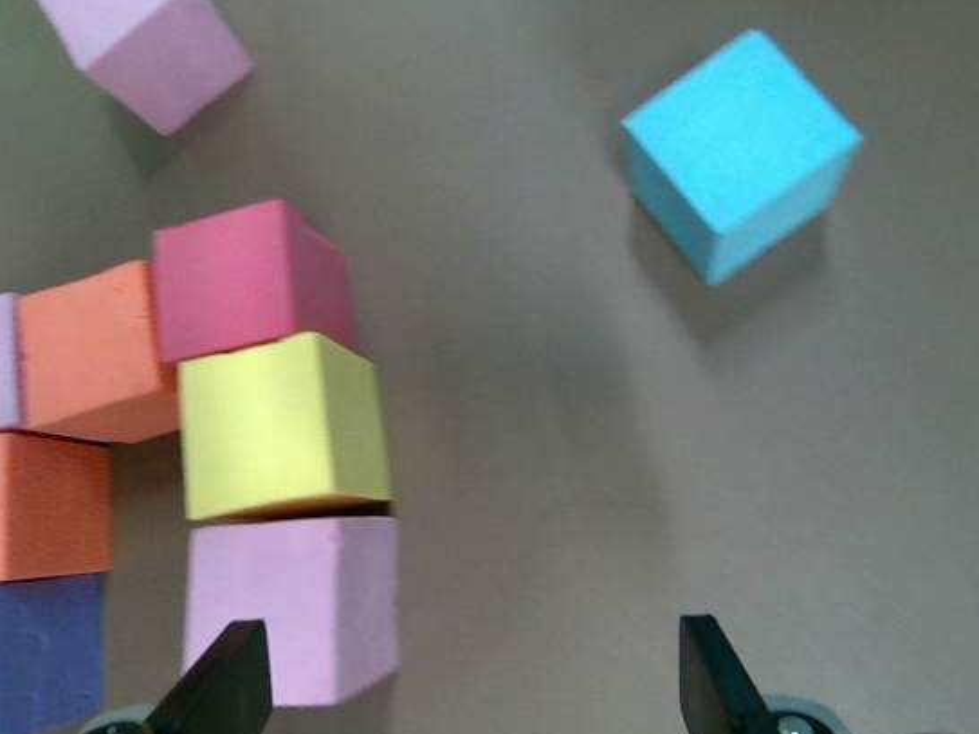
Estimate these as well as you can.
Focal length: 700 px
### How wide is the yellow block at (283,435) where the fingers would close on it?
~8.0 cm.

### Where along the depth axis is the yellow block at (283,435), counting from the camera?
~26.1 cm.

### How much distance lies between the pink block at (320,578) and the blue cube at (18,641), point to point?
~14.5 cm.

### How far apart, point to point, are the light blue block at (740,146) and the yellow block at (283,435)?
~19.8 cm.

